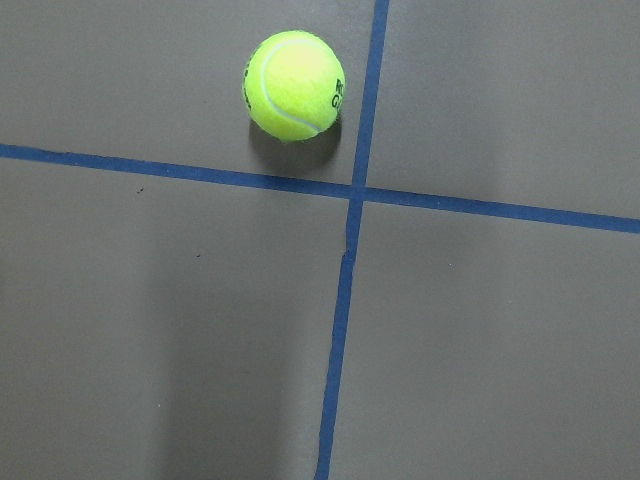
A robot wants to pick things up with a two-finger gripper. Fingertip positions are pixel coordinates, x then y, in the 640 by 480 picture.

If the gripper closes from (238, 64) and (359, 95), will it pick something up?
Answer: Yes

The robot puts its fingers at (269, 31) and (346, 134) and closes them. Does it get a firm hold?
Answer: Yes

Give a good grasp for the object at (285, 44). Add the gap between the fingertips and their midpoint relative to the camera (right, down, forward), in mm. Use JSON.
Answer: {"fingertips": [[231, 110], [358, 74]], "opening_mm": 87, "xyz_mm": [-17, -96, 305]}

